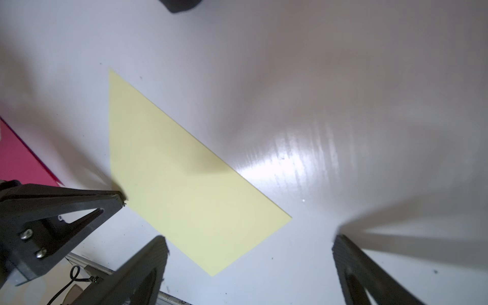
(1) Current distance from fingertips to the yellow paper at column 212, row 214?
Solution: ~1.8 in
